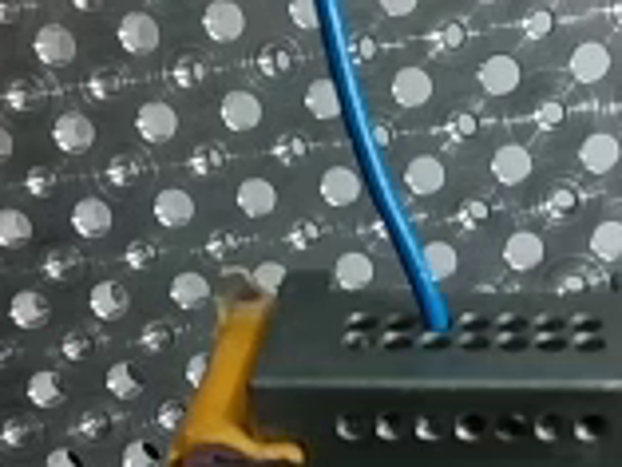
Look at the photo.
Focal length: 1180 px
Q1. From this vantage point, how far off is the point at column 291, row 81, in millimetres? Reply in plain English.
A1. The distance between the lens and the point at column 291, row 81 is 272 mm.

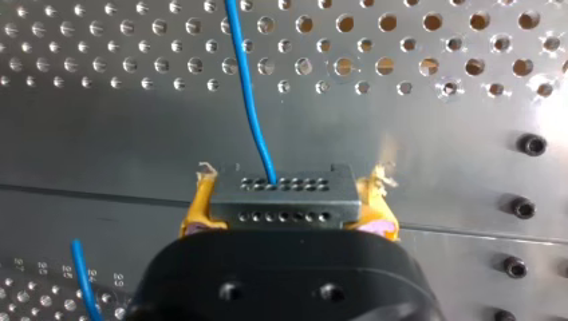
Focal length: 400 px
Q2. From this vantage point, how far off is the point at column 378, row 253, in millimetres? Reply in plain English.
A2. The distance between the lens and the point at column 378, row 253 is 81 mm.

